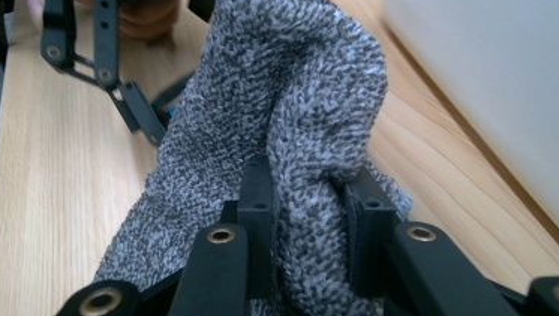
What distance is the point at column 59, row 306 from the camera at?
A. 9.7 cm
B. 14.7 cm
B. 14.7 cm
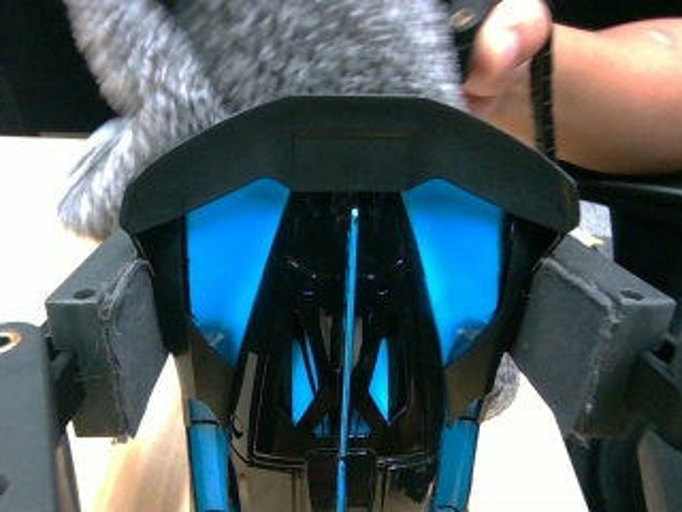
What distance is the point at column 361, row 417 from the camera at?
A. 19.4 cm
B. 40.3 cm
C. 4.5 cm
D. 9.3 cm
D. 9.3 cm
